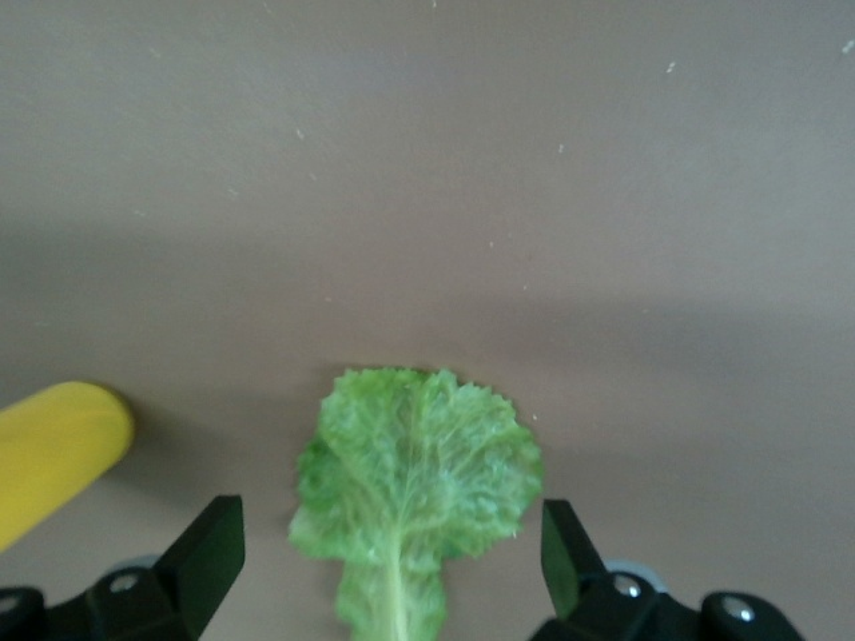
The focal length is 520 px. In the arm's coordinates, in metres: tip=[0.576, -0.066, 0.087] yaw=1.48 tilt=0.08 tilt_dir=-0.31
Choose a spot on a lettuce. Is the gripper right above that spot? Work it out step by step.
Lettuce: pixel (420, 466)
Spot straight below the gripper: (408, 418)
Offset right in the image: about 0.005 m
Offset up in the image: about -0.023 m
Image right, in the arm's axes = (cos(yaw), sin(yaw)) = (cos(1.48), sin(1.48)) = (0.091, 0.996)
Image up, in the arm's axes = (-sin(yaw), cos(yaw)) = (-0.996, 0.091)
Move = offset right * image right + offset up * image up = 0.005 * (0.091, 0.996) + (-0.023) * (-0.996, 0.091) = (0.023, 0.003) m
Goal = tip + move = (0.576, -0.066) + (0.023, 0.003) = (0.599, -0.063) m
Length of the move = sqrt(0.023^2 + 0.003^2) = 0.023 m
Lined up (within 0.02 m)? 0.023 >= 0.02, so no
